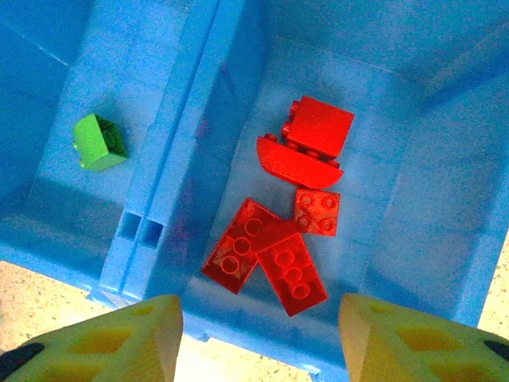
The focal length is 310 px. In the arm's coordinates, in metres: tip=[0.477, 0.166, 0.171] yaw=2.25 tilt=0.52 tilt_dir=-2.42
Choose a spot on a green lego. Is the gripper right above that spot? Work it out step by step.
Green lego: at (98, 141)
Spot straight below the gripper: (264, 255)
Gap right in the image ≈ -0.119 m
Gap up in the image ≈ 0.082 m
Image right, in the arm's axes = (cos(yaw), sin(yaw)) = (cos(2.25), sin(2.25)) = (-0.628, 0.778)
Image up, in the arm's axes = (-sin(yaw), cos(yaw)) = (-0.778, -0.628)
Move = gap right × image right + gap up × image up = -0.119 × (-0.628, 0.778) + 0.082 × (-0.778, -0.628) = (0.011, -0.144) m
Target = tip + move = (0.477, 0.166) + (0.011, -0.144) = (0.488, 0.022) m
Distance to move = √(0.011² + (-0.144)²) = 0.144 m
Lined up (within 0.02 m)? 0.144 ≥ 0.02, so no
